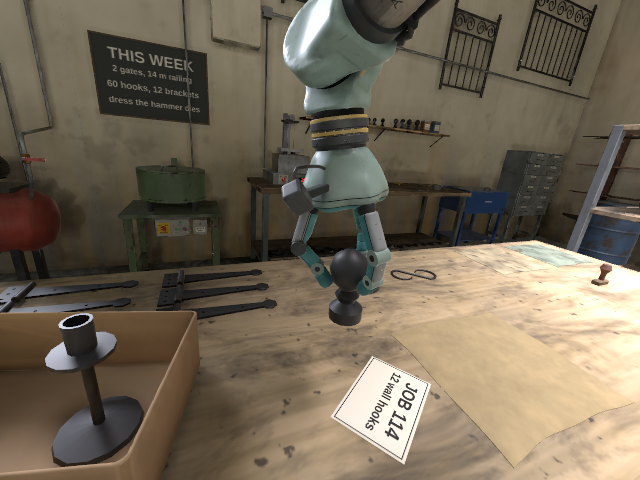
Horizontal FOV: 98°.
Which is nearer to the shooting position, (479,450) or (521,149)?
(479,450)

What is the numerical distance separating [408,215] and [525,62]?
253.1 centimetres

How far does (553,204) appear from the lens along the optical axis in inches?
193.67

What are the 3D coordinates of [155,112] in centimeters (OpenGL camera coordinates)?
(-140.4, 108.8, -237.0)

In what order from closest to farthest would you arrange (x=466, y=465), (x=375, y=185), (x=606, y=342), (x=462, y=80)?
(x=375, y=185) < (x=466, y=465) < (x=606, y=342) < (x=462, y=80)

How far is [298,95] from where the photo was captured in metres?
2.770

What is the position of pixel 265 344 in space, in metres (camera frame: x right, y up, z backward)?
(-0.101, -0.193, -0.512)

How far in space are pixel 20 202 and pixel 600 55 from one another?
7186mm

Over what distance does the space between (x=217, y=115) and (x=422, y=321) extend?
2625mm

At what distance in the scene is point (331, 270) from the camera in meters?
0.330

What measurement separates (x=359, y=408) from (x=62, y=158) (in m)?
2.963

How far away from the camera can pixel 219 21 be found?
2246 millimetres

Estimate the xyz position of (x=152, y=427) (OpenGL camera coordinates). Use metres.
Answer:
(-0.163, -0.182, -0.270)

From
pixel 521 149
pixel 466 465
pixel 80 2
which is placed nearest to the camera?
pixel 466 465

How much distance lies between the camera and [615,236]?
10.736ft

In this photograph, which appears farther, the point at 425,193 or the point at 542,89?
the point at 542,89

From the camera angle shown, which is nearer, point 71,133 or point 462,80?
point 71,133

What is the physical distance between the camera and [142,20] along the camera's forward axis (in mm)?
2158

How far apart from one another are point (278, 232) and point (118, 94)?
183.5 cm

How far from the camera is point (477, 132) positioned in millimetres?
3800

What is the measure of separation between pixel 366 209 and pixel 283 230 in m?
2.946

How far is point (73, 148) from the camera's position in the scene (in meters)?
2.249

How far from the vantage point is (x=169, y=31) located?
224.0 centimetres
